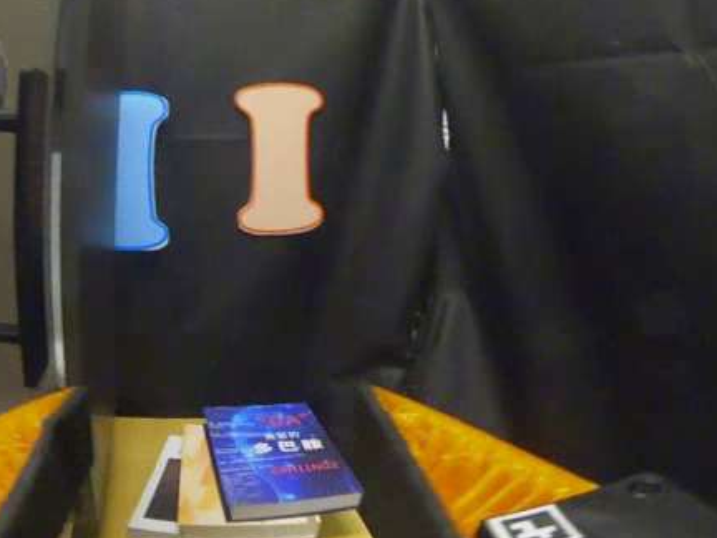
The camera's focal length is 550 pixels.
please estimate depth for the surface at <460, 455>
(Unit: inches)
4.7
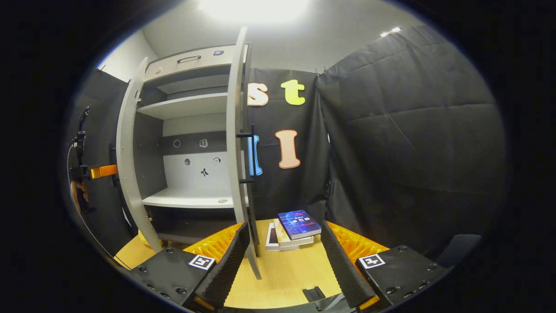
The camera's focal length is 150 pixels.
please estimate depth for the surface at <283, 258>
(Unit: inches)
20.8
